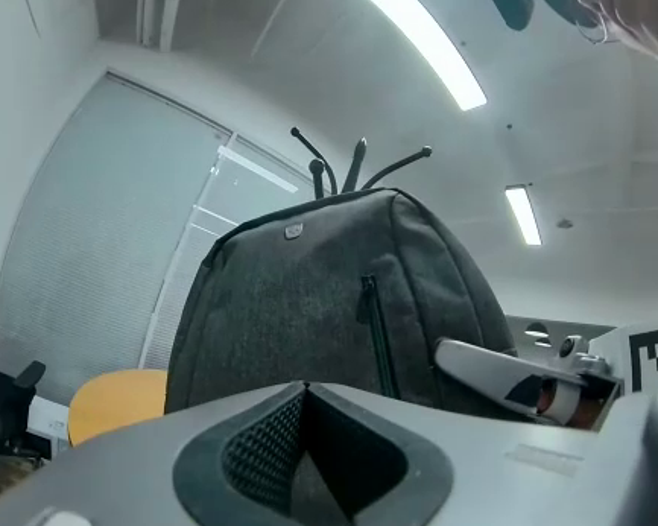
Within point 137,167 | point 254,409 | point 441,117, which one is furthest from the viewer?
point 441,117

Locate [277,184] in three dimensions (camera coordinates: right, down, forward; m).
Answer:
(-0.381, -0.596, 1.665)

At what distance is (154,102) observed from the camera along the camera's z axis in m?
1.095

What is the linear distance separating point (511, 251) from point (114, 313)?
14.955 ft

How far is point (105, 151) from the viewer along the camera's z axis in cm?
94.0

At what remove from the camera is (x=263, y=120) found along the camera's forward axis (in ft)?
5.151

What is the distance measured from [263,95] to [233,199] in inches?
36.13

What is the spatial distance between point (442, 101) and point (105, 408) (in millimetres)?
2880

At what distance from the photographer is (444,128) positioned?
1.964 metres

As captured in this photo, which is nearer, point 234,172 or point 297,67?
point 234,172

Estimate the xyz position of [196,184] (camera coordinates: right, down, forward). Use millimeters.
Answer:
(-839, -519, 1304)

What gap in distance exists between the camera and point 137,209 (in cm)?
108.2

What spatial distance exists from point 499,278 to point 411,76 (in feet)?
11.844

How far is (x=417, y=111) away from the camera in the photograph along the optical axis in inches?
74.78

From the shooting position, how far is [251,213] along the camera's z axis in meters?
1.538

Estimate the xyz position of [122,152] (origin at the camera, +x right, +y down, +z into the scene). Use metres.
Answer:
(-1.226, -0.699, 1.006)

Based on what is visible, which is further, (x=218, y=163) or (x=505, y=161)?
(x=505, y=161)

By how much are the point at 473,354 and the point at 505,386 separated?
0.093 feet

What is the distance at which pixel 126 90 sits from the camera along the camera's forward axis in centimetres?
96.9

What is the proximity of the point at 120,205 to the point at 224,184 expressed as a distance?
66.9 cm

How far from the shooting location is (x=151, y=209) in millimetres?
1132

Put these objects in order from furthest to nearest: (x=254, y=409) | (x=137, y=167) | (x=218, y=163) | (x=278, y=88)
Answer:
(x=278, y=88)
(x=218, y=163)
(x=137, y=167)
(x=254, y=409)
